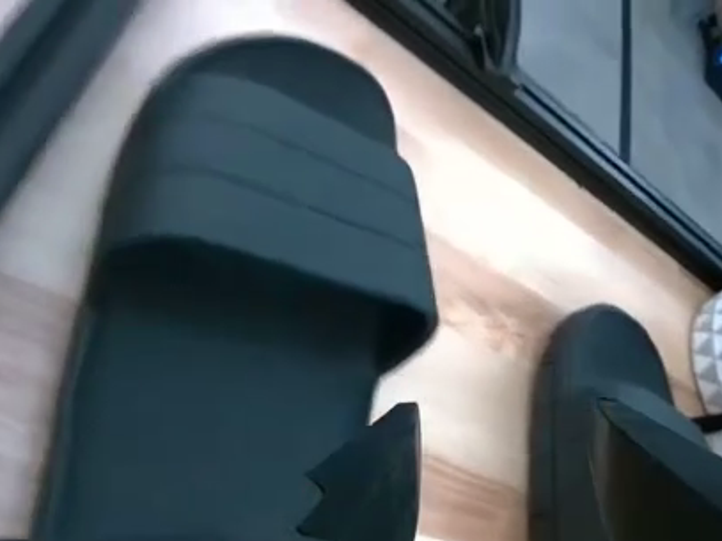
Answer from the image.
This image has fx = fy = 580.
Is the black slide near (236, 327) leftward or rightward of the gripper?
Left
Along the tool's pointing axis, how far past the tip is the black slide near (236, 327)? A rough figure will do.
Approx. 5 centimeters
